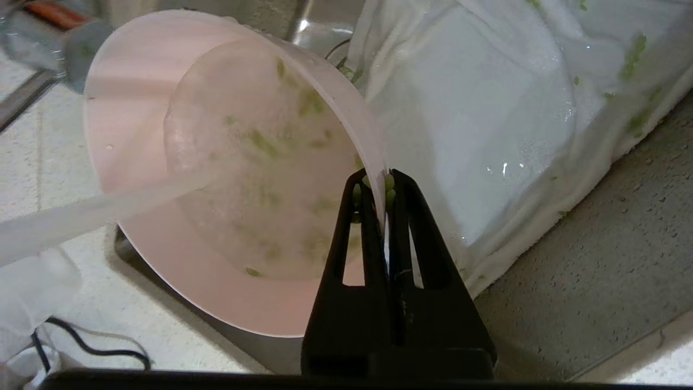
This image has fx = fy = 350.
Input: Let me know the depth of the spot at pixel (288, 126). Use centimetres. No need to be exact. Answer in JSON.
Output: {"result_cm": 16}
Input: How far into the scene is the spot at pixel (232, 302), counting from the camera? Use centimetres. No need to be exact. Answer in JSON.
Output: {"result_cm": 17}
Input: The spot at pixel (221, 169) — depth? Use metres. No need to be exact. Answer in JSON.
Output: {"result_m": 0.18}
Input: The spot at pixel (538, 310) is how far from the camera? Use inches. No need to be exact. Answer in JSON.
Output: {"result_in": 14}
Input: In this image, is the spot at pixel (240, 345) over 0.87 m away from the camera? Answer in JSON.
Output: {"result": false}
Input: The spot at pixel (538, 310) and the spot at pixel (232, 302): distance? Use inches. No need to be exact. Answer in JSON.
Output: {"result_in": 12}
